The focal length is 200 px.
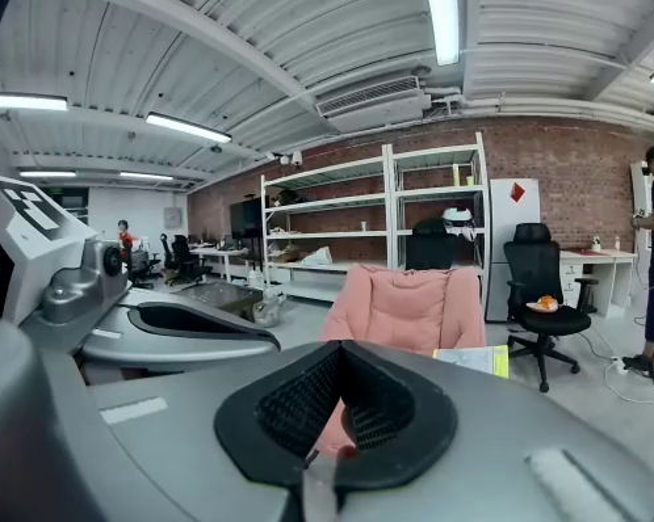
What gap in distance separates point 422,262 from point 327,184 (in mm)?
2061

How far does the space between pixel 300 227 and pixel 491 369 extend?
10.708 feet

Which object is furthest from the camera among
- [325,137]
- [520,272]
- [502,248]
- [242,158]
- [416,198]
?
[242,158]

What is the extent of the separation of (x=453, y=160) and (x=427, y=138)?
0.573 meters

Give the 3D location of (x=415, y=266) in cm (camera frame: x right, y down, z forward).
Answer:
(79.7, 6.1, 168.4)

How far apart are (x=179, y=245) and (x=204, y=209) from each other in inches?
89.87

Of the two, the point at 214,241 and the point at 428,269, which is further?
the point at 214,241

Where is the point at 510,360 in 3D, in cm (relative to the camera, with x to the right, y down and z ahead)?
(141.4, 81.7, 111.9)

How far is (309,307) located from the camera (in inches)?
106.21

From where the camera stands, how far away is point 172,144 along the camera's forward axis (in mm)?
2928

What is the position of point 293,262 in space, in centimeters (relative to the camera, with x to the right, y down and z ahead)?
(-48.9, 3.1, 287.4)

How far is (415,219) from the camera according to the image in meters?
2.445

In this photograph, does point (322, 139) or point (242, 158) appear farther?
point (242, 158)

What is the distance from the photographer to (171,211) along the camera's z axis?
5.327 m

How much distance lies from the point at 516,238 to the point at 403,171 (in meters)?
1.646

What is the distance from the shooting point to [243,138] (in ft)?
10.443

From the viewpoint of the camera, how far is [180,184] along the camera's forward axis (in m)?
5.099

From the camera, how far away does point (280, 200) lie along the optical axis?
2.871 meters

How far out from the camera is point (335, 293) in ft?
8.857

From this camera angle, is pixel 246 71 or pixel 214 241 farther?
pixel 214 241

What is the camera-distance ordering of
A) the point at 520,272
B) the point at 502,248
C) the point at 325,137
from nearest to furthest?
the point at 520,272
the point at 502,248
the point at 325,137

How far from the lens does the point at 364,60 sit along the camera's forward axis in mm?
1469

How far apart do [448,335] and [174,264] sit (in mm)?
4968
